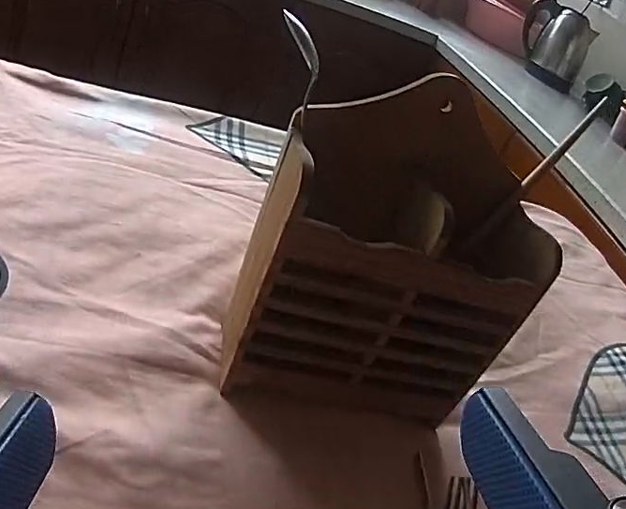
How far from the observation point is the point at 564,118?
1.100 m

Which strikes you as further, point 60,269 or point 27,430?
point 60,269

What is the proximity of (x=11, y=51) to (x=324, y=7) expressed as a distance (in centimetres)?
75.1

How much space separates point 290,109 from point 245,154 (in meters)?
0.894

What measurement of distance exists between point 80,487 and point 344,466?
13.7 centimetres

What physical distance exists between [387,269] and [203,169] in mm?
264

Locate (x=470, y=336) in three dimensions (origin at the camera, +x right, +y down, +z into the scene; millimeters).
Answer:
(85, 43, 299)

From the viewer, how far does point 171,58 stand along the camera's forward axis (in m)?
1.272

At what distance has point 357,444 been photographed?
309 mm

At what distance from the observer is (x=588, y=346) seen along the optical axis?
491 millimetres

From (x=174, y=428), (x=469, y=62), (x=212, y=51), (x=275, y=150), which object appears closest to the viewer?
(x=174, y=428)

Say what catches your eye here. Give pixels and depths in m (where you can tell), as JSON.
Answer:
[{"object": "wooden chopstick", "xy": [542, 170]}, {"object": "wooden utensil holder", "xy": [380, 270], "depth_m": 0.266}, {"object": "metal spoon", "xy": [309, 56]}]

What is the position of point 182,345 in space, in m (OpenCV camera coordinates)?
(-0.073, 0.051, 0.317)

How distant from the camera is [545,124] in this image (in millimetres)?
965

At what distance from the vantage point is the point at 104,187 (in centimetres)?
40.7

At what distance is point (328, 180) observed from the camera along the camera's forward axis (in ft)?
0.972

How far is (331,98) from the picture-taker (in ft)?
4.543

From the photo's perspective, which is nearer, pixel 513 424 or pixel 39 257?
pixel 513 424
